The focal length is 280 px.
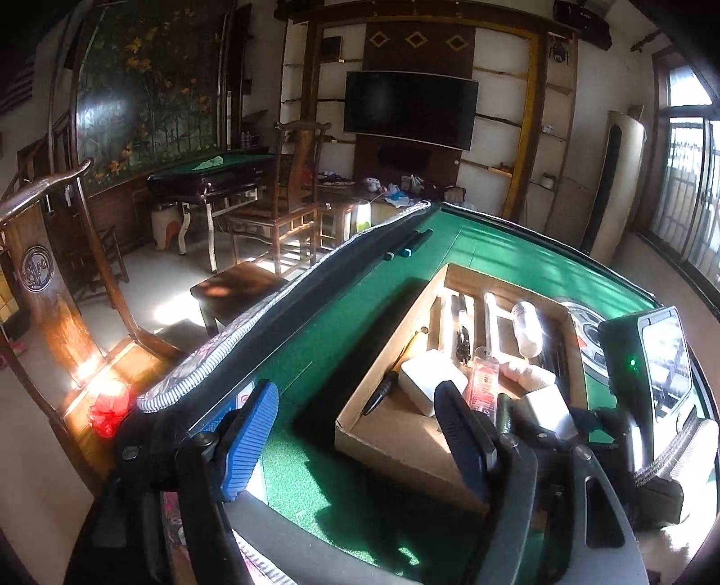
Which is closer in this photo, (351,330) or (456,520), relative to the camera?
(456,520)

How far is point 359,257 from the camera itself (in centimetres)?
43.3

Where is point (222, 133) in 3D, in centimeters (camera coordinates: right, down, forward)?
(-160.1, -213.6, 254.4)

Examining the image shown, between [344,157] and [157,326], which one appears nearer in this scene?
[157,326]

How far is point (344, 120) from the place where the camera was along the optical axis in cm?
229.4

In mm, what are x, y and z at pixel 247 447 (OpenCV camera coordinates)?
(-36, 46, 80)

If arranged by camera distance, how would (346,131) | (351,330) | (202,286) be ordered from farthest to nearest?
1. (346,131)
2. (202,286)
3. (351,330)

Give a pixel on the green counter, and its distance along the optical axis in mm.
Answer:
(360,315), 328 mm

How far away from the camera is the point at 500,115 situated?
1.703 m

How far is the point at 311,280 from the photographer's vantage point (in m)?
0.365

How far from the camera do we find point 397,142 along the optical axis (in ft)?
7.493

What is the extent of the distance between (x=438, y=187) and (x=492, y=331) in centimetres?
243.6

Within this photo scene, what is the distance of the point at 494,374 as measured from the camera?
9.64 inches

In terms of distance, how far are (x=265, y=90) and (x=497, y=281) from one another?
364.4 centimetres

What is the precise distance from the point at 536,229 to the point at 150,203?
3.514 meters

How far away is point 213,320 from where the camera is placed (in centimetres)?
88.5

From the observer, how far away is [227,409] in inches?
8.33

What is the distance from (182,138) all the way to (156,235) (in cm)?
117.3
